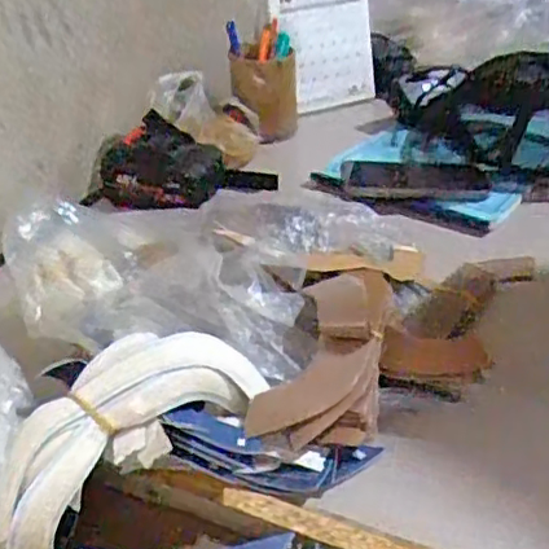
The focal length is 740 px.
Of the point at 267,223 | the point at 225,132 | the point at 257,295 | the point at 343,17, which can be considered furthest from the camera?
the point at 343,17

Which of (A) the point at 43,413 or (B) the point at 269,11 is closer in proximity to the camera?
(A) the point at 43,413

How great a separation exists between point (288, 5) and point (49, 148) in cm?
36.0

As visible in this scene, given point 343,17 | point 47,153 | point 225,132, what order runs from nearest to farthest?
point 47,153 → point 225,132 → point 343,17

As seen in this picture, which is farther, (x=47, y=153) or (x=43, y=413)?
(x=47, y=153)

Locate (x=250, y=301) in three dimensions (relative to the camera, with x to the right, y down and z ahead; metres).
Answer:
(-0.016, 0.018, 0.487)

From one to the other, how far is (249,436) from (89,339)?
0.142 metres

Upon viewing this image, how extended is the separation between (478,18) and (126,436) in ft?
2.781

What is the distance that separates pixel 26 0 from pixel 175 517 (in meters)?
0.519

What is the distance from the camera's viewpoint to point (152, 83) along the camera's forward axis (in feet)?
2.793

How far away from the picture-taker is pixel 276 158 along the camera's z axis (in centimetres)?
88.3

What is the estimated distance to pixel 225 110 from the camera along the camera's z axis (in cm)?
91.0

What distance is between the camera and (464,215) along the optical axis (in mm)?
742

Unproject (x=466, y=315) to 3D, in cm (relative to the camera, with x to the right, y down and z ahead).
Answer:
(15.5, 3.3, 59.2)

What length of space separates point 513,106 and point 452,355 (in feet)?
1.725

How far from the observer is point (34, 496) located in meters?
0.403

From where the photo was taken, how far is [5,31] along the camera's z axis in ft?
2.362

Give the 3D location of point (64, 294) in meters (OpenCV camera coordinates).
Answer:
(-0.149, 0.014, 0.529)

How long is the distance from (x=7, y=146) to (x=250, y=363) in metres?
0.399

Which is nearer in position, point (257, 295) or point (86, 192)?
point (257, 295)

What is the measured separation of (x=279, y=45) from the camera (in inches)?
36.32

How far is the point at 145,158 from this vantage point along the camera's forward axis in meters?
0.753

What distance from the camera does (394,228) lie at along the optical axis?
0.685 meters
